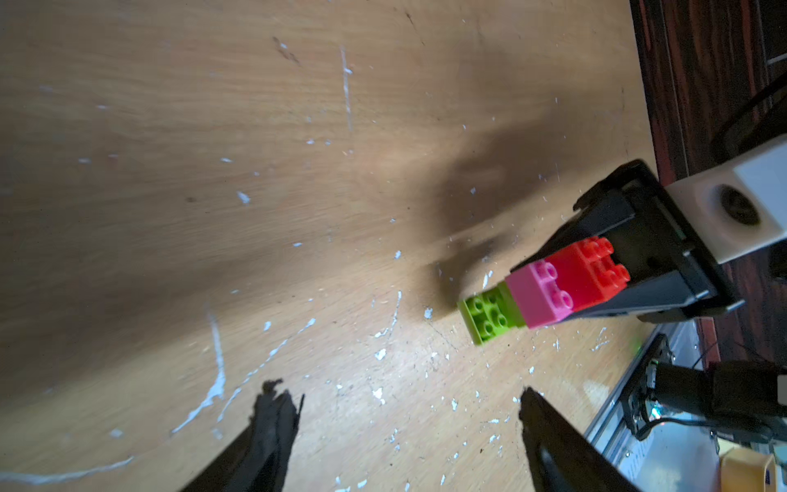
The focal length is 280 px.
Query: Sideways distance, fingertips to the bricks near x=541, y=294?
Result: Something like 8.4 centimetres to the right.
